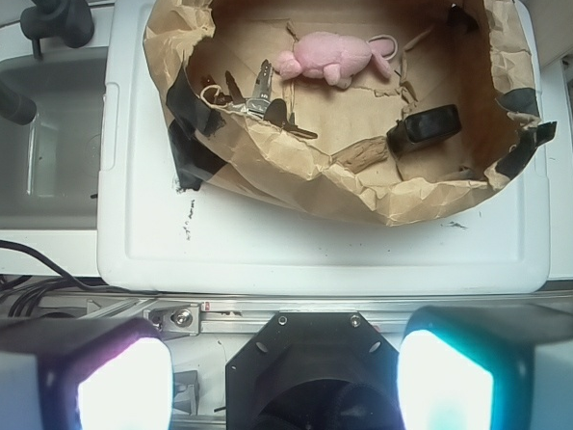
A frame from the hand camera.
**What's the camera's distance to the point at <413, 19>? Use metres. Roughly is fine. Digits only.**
0.29

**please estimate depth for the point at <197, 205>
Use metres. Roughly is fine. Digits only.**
0.28

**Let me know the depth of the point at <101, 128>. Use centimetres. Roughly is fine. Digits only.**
29

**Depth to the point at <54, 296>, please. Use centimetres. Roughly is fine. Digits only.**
27

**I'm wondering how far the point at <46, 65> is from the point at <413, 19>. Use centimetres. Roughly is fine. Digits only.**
36

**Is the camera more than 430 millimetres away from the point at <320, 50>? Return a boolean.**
False

